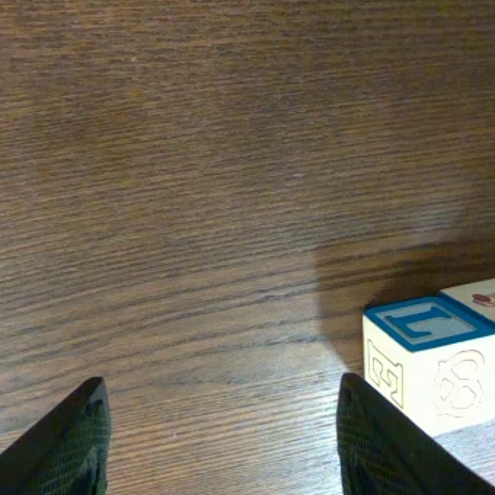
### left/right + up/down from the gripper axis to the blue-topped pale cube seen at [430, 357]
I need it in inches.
right 2.4, then down 0.8

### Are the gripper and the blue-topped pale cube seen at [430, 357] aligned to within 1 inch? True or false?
False

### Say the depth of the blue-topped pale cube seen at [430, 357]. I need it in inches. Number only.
5.4

